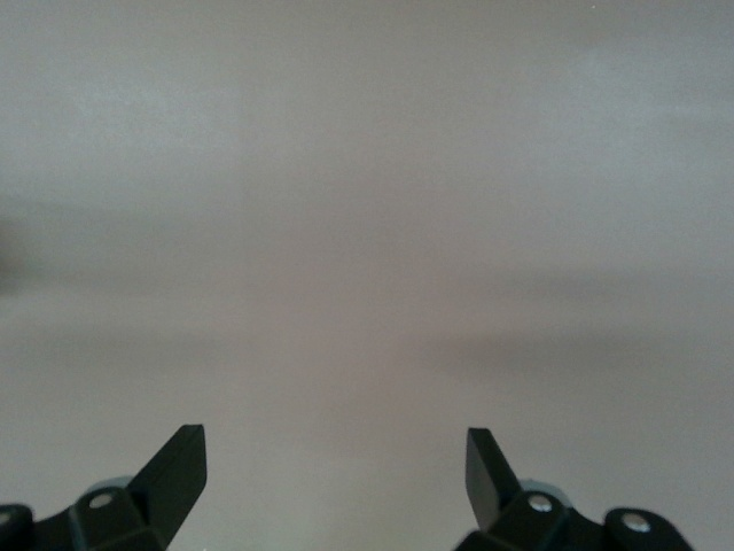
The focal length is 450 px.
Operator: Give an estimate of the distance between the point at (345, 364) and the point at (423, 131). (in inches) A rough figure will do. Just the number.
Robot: 11
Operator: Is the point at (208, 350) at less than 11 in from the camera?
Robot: no
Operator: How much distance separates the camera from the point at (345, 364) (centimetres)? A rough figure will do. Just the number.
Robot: 51
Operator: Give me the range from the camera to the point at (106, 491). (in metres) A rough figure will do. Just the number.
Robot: 0.12
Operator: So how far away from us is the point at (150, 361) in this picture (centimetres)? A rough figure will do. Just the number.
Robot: 52
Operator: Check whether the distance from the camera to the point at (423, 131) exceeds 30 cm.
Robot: yes
